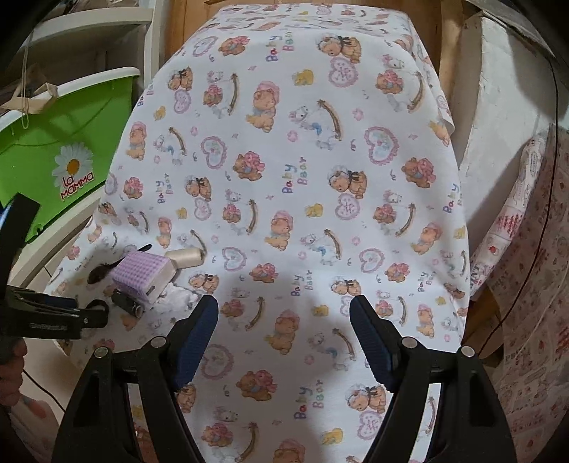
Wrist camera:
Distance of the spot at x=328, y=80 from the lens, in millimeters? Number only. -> 149
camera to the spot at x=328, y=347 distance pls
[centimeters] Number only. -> 18.9
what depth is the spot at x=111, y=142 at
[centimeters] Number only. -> 36.6
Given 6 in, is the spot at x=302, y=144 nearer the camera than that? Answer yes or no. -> No
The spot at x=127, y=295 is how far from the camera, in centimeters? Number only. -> 19.9
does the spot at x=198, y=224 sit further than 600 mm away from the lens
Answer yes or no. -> No
